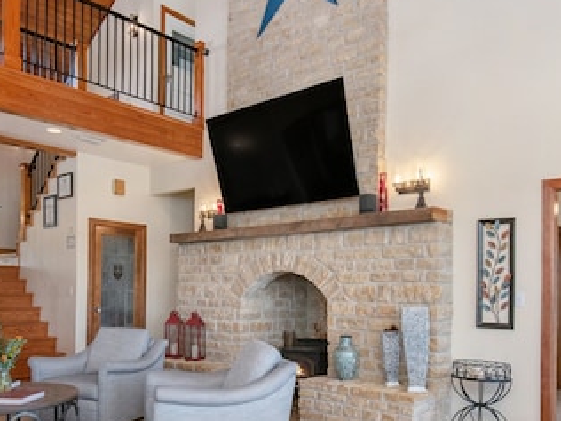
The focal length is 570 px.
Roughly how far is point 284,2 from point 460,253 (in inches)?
137

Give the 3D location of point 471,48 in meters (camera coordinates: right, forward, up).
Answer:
(1.67, 5.19, 1.40)

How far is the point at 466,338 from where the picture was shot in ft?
16.3

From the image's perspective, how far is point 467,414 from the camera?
194 inches

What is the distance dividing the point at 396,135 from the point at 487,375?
238 cm

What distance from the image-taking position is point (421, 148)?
17.8 feet

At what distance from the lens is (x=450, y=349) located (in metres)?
5.01

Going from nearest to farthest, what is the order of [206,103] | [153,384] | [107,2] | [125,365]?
1. [153,384]
2. [125,365]
3. [206,103]
4. [107,2]

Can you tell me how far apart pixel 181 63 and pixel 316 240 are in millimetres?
3851

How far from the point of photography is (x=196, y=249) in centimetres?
695

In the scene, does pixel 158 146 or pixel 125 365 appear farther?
pixel 158 146

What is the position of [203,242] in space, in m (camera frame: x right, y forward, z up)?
(-0.93, 6.83, -0.40)

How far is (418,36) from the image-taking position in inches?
218

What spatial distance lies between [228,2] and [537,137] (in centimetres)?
424

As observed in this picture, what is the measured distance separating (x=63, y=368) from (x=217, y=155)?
9.77 feet

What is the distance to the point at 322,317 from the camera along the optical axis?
701 centimetres

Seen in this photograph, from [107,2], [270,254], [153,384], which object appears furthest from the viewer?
[107,2]

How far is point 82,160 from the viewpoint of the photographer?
23.9 feet

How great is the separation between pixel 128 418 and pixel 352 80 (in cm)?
393

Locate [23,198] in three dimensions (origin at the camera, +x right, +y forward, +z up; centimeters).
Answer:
(-387, 856, 16)

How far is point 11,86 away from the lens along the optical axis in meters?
5.37

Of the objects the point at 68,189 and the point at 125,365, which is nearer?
the point at 125,365

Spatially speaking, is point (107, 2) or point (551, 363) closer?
point (551, 363)
